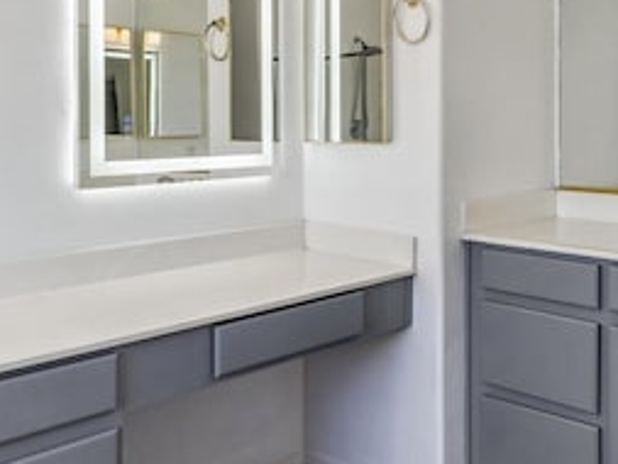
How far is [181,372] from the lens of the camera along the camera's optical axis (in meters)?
2.07

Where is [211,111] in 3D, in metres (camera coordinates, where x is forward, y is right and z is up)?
(2.65, -0.30, 0.39)

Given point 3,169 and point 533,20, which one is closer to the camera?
point 3,169

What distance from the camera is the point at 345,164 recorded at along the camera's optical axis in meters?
2.77

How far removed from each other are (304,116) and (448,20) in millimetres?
658

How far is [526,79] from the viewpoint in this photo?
2692 mm

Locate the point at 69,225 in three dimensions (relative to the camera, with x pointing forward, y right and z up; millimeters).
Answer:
(2395, -630, 28)

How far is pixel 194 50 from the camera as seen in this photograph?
258 centimetres

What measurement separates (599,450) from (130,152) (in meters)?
1.58

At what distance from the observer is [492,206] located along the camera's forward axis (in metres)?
2.63

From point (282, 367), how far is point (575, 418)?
3.57ft

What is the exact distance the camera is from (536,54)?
2.71 metres

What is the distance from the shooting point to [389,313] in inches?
99.7

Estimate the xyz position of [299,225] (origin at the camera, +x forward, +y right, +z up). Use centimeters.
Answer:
(291, -2, 3)

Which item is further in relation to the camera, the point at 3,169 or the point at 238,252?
the point at 238,252

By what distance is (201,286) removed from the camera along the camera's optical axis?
7.91 feet

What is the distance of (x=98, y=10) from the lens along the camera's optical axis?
7.76 feet

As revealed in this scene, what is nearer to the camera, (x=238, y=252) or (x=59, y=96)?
(x=59, y=96)

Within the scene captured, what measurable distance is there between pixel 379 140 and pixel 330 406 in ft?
3.19

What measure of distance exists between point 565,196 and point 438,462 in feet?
3.27

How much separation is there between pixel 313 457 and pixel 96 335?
134cm
